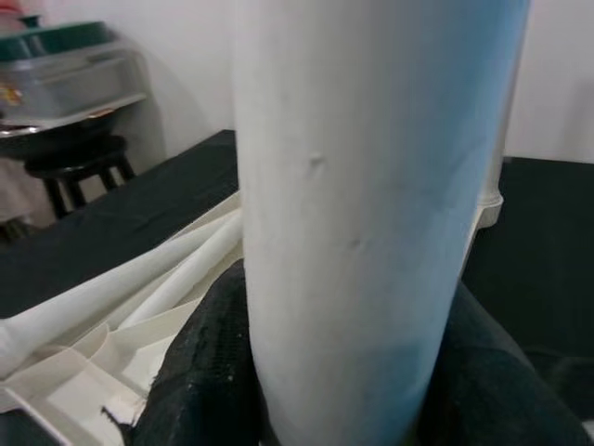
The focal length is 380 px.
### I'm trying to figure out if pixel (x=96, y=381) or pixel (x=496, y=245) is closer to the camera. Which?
pixel (x=96, y=381)

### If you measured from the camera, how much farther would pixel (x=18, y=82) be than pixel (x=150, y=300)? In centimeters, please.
43 cm

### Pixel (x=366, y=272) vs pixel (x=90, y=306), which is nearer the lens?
pixel (x=366, y=272)

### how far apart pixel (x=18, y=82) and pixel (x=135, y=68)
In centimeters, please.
26 cm

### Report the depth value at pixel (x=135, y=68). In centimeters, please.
100 cm

